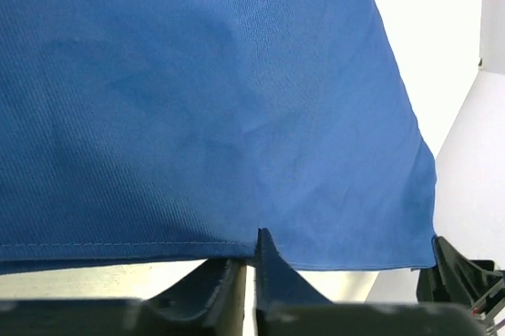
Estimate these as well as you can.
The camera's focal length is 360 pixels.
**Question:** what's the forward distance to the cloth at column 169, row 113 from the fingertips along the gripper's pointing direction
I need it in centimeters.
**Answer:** 2.9 centimeters.

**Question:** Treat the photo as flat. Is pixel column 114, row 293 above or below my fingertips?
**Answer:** Below.

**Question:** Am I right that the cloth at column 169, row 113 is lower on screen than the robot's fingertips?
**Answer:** No.

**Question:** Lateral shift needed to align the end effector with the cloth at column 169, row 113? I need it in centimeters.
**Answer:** Left: 3.2 centimeters.

